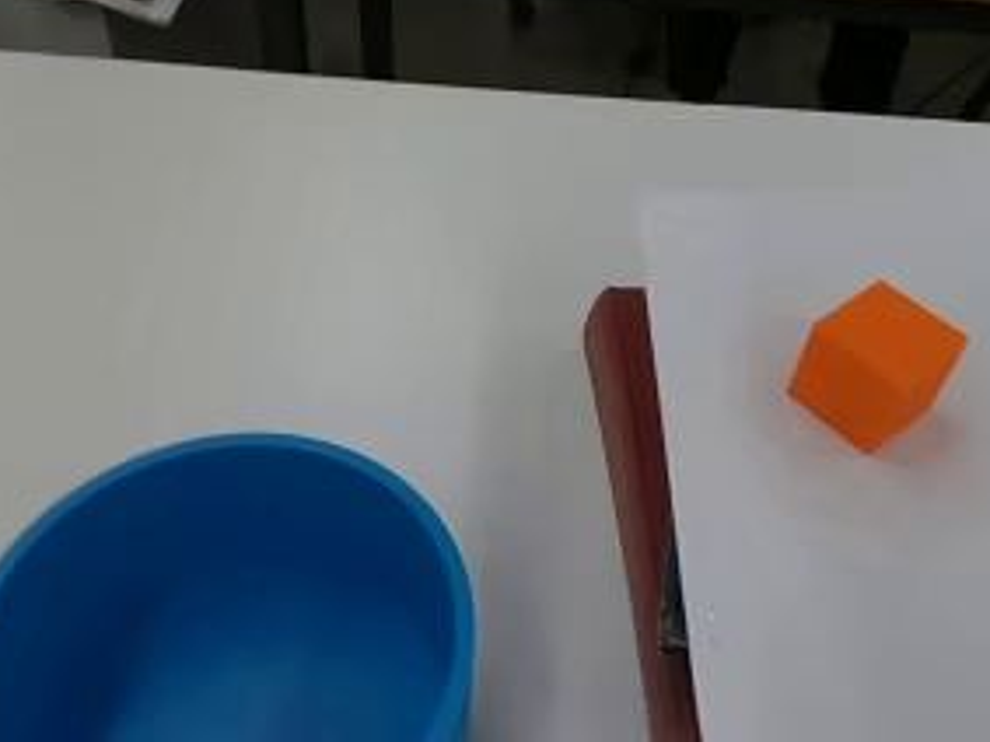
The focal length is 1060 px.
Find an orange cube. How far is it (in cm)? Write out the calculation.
Pixel: (876, 365)
Endpoints: (831, 428), (914, 303)
Size in the image = √((914 - 831)² + (428 - 303)²) = 150 px
Physical size ≈ 5.6 cm
Depth = focal length · physical size / size in the image = 1060 · 5.6 / 150 = 39.6 cm
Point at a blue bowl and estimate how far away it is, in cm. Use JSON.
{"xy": [215, 600], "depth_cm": 44.8}
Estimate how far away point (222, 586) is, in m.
0.449
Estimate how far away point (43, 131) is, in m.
0.717
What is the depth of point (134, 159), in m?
0.696
